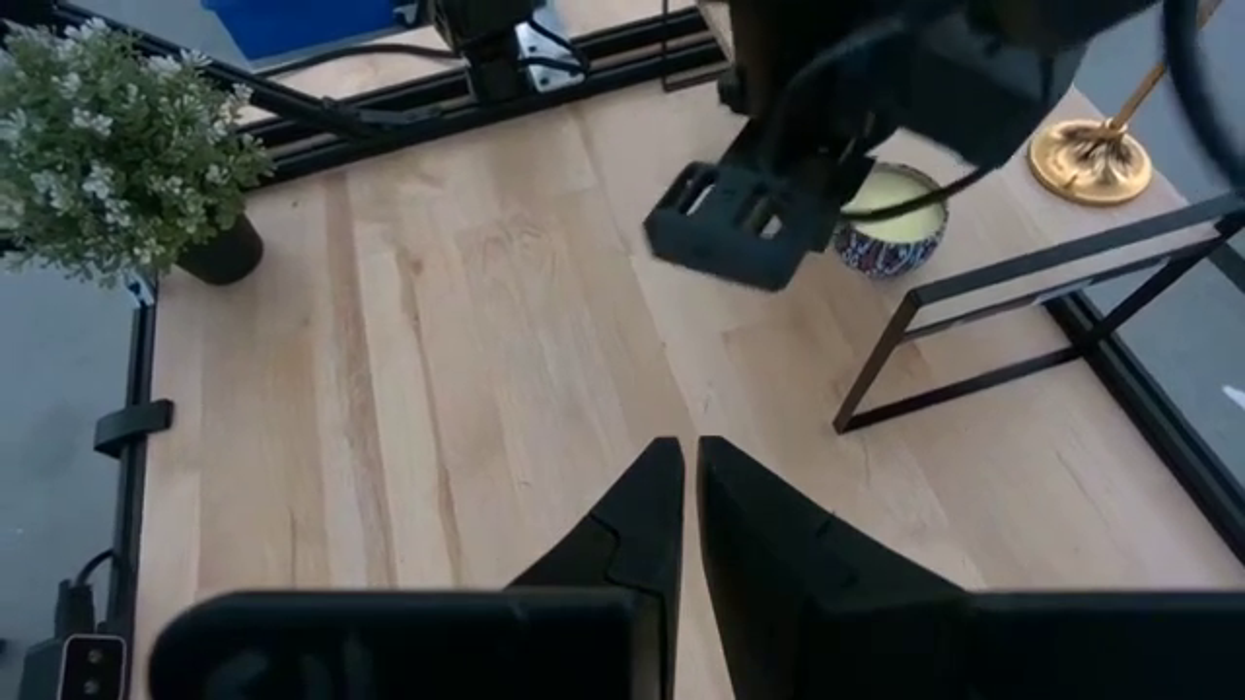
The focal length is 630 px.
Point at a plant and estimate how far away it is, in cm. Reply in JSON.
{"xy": [131, 166], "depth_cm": 41.9}
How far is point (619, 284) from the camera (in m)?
0.545
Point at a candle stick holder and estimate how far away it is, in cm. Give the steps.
Position in the image: (1092, 164)
Endpoints: (1100, 121), (1141, 194)
Span in pixels = sqrt((1141 - 1100)^2 + (194 - 121)^2) = 84 px
True span ≈ 5.0 cm
Distance = focal length * true span / span in pixels = 630 * 5.0 / 84 = 37.5 cm
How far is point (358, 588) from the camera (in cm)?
43.7
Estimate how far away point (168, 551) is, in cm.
46.0
